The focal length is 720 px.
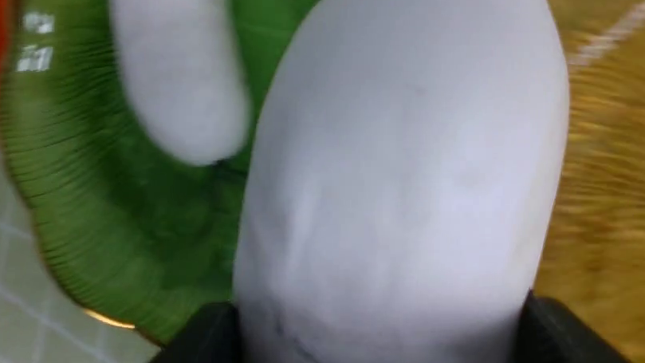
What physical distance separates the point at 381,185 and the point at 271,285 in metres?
0.022

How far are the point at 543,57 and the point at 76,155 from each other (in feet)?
1.100

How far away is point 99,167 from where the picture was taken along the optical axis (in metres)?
0.395

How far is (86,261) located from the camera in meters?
0.372

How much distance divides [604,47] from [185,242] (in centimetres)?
21.4

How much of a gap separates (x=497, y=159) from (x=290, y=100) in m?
0.032

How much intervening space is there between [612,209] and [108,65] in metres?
0.274

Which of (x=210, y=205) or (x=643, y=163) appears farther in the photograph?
(x=210, y=205)

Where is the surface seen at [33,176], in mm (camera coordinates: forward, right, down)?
(392, -153, -3)

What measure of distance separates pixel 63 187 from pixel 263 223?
31.3 cm

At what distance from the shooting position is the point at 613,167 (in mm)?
262

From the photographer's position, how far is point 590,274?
0.870ft

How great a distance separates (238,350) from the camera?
0.113 m

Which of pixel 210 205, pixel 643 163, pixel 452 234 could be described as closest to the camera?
pixel 452 234

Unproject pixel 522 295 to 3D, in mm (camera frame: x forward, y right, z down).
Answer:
(107, 30, 17)

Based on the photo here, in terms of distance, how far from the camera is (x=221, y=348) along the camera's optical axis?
10.3 centimetres

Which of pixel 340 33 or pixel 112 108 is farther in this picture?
pixel 112 108

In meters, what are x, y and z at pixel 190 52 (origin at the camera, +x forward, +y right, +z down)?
(0.311, -0.056, -0.055)

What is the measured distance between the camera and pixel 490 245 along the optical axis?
0.097 m

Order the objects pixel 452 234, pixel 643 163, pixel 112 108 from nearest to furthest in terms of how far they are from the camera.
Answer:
pixel 452 234, pixel 643 163, pixel 112 108

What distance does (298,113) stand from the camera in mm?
104

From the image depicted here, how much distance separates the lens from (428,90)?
9.6 centimetres
